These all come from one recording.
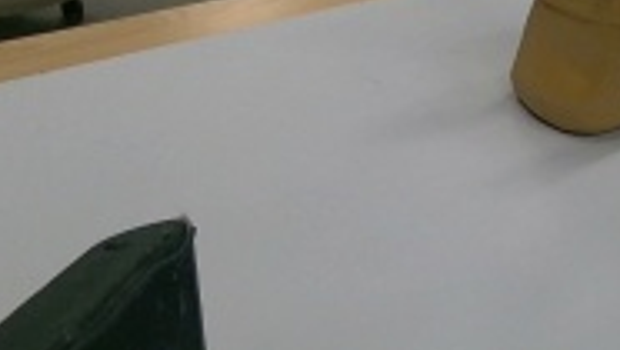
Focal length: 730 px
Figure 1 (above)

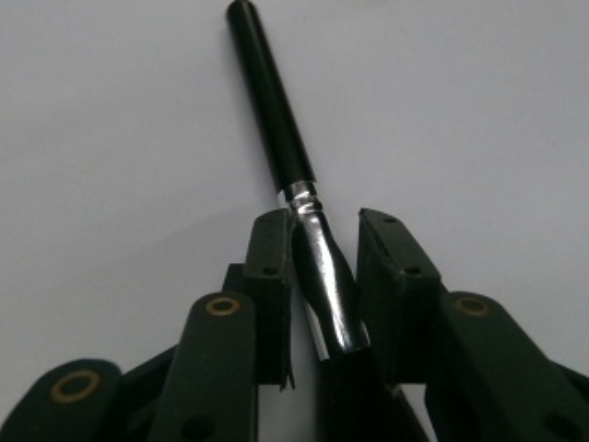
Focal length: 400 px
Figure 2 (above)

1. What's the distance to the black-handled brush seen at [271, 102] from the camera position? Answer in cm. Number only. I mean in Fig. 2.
12.0
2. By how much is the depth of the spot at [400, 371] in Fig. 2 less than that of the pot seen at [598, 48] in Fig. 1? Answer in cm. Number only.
25.2
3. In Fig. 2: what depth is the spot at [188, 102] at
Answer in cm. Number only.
13.0
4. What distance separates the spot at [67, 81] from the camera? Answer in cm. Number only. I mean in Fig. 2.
12.9
